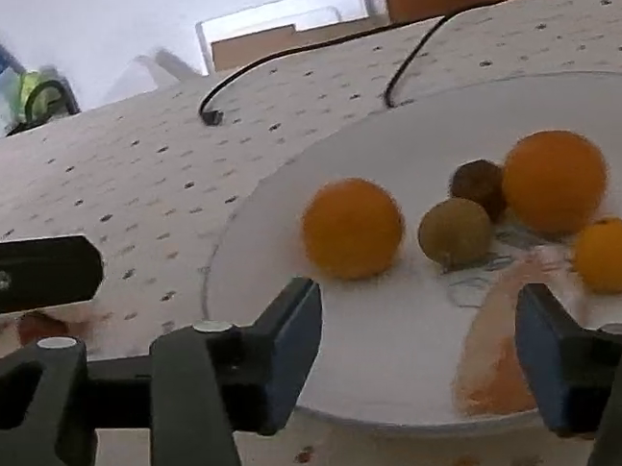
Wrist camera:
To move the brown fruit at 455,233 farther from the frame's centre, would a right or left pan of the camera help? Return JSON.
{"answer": "left"}
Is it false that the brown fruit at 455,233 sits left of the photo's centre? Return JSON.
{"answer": "yes"}
